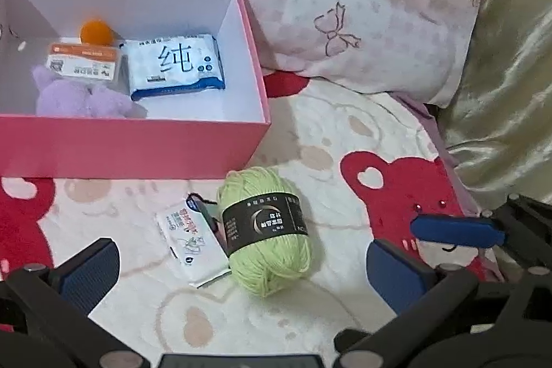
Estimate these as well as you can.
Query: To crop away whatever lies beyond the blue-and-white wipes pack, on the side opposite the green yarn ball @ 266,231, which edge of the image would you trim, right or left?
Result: left
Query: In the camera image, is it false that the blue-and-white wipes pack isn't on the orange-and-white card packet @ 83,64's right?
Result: yes
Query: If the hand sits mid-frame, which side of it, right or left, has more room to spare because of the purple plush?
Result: right
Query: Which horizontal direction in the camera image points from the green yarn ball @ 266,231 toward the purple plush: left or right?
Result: left
